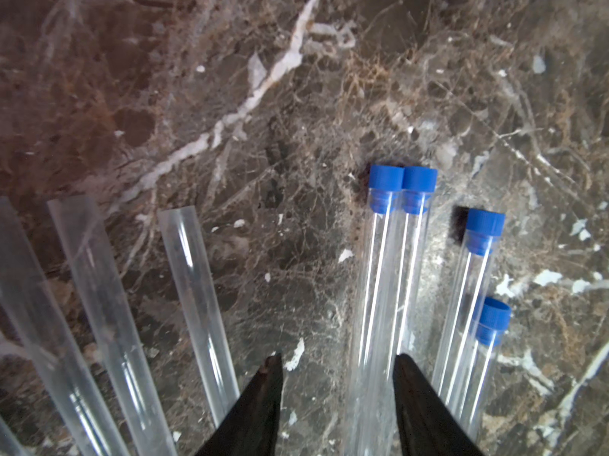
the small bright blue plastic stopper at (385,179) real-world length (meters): 0.020
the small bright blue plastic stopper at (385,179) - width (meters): 0.013
